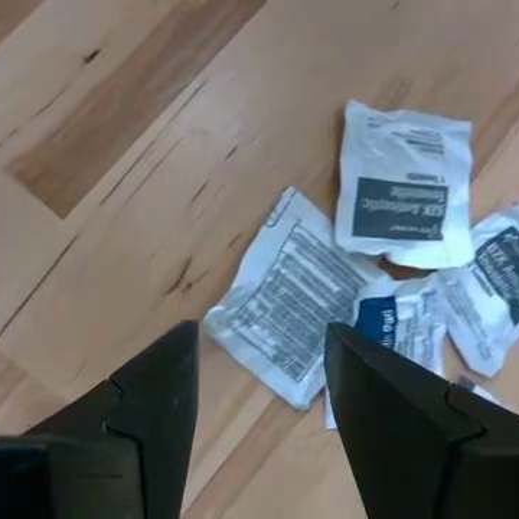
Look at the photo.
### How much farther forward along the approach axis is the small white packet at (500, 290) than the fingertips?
64 millimeters.

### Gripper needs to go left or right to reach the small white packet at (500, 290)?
Right.

